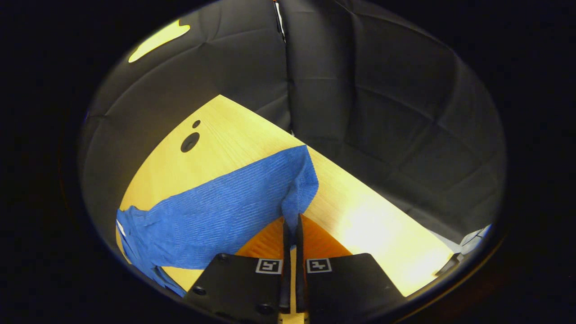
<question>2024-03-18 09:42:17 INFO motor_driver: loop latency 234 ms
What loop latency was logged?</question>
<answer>The logged loop latency was 234 ms.</answer>
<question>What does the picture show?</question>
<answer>A wide-angle gripper camera view shows a blue ribbed cloth on a light wooden table with black material behind it.</answer>
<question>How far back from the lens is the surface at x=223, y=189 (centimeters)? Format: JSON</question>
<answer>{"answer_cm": 18.0}</answer>
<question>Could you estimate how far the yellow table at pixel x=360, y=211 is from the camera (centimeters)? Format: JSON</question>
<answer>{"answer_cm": 13.9}</answer>
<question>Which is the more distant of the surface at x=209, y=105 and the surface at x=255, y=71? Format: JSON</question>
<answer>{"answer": "surface at x=255, y=71"}</answer>
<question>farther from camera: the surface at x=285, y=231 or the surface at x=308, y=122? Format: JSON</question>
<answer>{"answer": "surface at x=308, y=122"}</answer>
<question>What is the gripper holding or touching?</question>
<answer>The gripper appears to be holding a corner of the blue ribbed cloth.</answer>
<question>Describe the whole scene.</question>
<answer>A blue ribbed cloth lies across a light wood-coloured table, with one end raised at the gripper's fingers. The gripper is at the bottom, with orange parts and black-and-white square markers. Black, creased material fills the background, and the round lens leaves dark corners.</answer>
